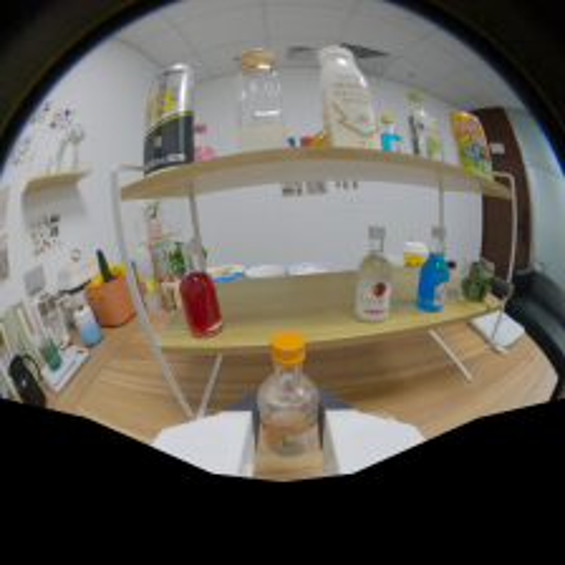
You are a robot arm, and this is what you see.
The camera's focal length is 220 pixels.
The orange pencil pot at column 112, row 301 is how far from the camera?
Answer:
Roughly 52.4cm.
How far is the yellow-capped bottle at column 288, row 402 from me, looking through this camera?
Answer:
Roughly 9.6cm from the viewpoint.
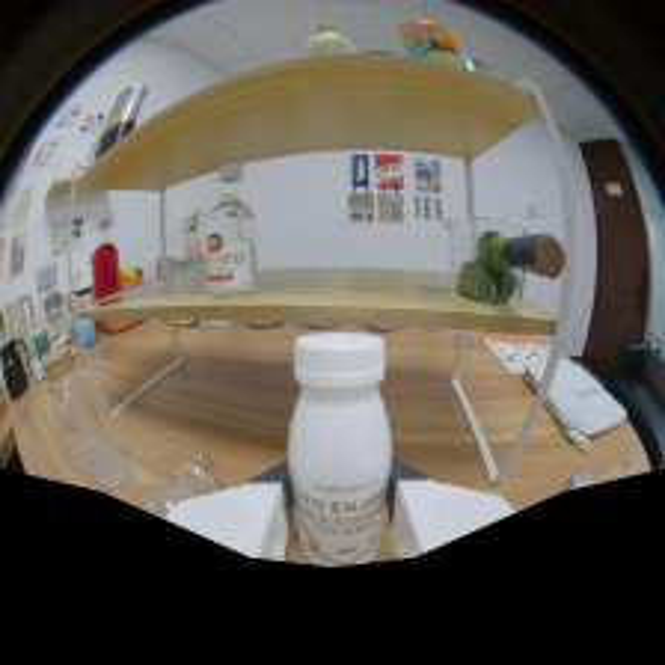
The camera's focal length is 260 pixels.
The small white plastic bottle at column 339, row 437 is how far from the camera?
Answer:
Roughly 8.8cm.
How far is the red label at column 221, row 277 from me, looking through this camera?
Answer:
Roughly 16.3cm from the viewpoint.
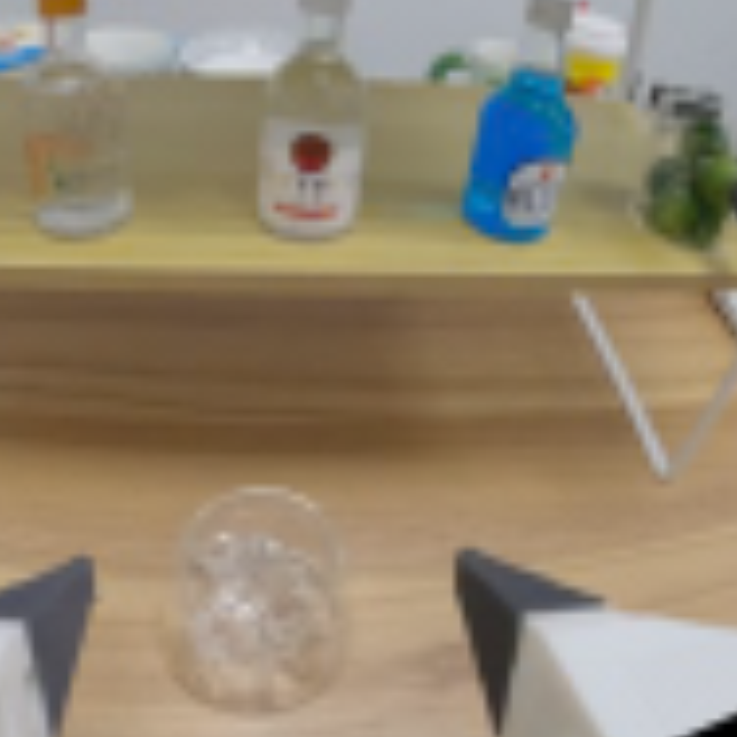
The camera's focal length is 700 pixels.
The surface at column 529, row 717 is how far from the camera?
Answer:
Roughly 9.7cm.
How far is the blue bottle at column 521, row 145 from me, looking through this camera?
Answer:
Roughly 24.7cm from the viewpoint.
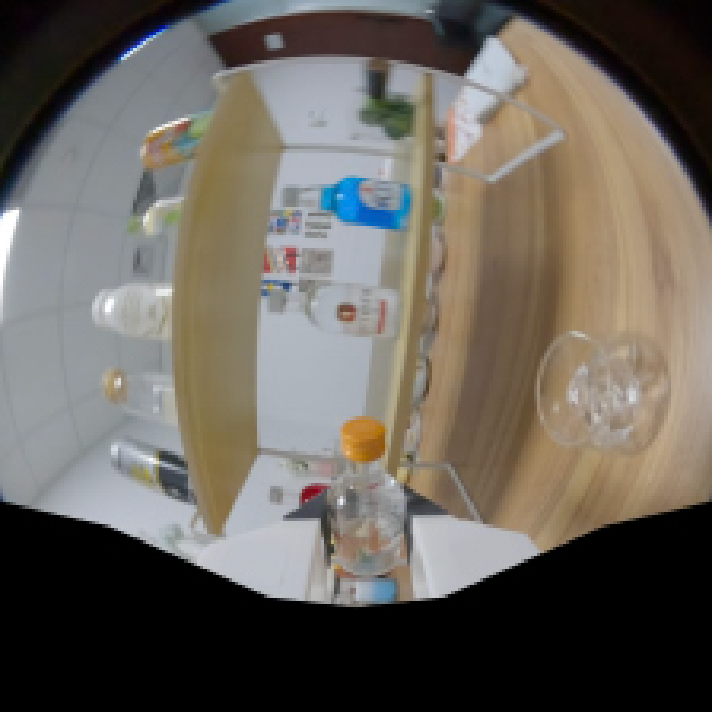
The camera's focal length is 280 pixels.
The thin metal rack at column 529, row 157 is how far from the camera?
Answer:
Roughly 21.7cm.
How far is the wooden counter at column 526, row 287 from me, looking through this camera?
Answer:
Roughly 27.0cm from the viewpoint.
